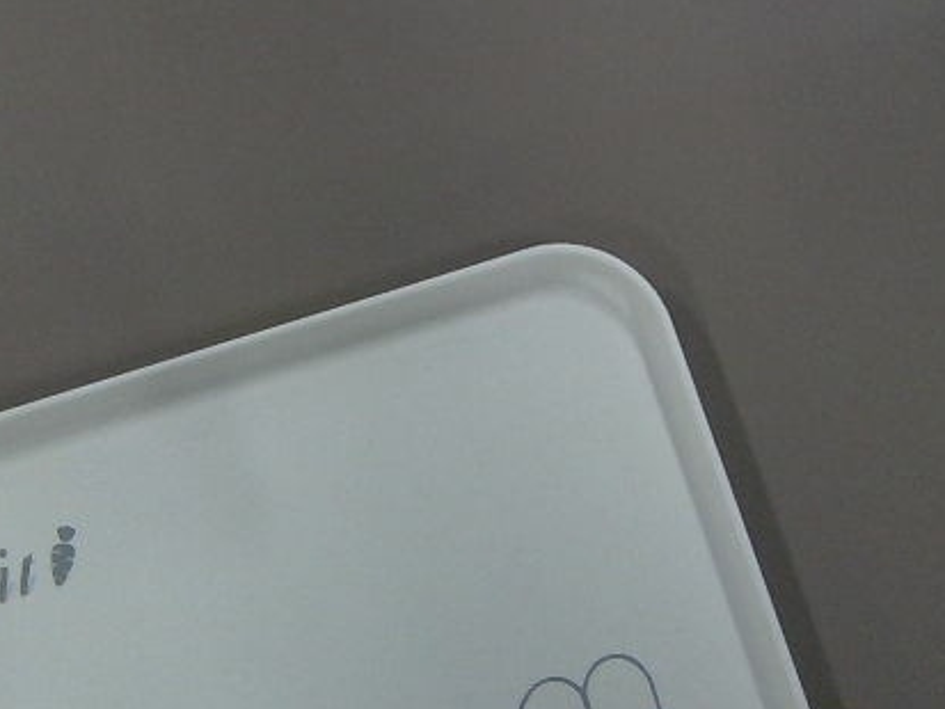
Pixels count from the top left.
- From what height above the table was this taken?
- It's 13.0 inches up.
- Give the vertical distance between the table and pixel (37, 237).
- Its height is 0.0 inches.
